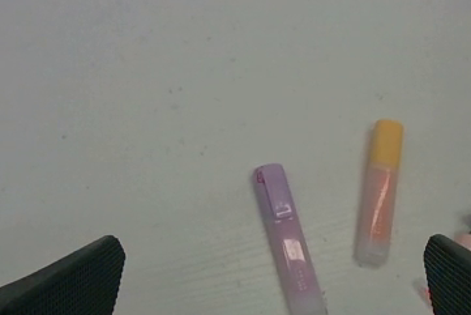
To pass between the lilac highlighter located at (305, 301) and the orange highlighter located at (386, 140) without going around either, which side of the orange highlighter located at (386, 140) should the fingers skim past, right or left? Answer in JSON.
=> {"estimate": "left"}
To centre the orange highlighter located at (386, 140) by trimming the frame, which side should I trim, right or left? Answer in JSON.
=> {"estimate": "left"}
